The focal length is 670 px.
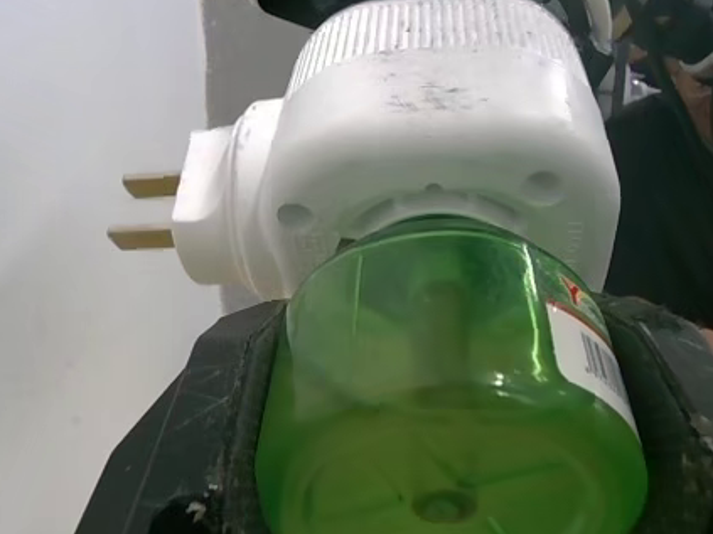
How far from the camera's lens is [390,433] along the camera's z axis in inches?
2.66

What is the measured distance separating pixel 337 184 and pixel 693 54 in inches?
10.15

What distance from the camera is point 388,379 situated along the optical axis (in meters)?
0.07

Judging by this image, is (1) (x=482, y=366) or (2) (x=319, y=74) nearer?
(1) (x=482, y=366)

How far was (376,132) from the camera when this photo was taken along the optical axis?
0.09m

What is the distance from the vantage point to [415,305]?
0.07 m

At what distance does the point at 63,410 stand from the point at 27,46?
0.20 meters

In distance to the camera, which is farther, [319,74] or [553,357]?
[319,74]

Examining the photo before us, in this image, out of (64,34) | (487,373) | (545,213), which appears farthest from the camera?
(64,34)

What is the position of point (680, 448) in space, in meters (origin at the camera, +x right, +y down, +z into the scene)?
(0.033, 0.019, 0.067)

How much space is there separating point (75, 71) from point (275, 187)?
0.34m

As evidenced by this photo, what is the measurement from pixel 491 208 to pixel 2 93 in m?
0.30

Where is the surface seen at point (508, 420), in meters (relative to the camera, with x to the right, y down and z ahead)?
(0.015, 0.015, 0.066)

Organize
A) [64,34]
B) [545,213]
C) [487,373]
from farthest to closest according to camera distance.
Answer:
[64,34]
[545,213]
[487,373]

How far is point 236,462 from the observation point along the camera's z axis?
6.8 centimetres

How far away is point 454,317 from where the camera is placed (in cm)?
7.1

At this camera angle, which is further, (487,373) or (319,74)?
(319,74)

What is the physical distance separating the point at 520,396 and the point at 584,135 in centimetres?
4.3

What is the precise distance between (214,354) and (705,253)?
949mm

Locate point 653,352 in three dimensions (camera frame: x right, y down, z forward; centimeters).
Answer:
(3.4, 1.0, 7.5)

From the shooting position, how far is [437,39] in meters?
0.10

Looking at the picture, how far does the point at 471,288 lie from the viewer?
74 millimetres

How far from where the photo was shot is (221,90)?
608mm
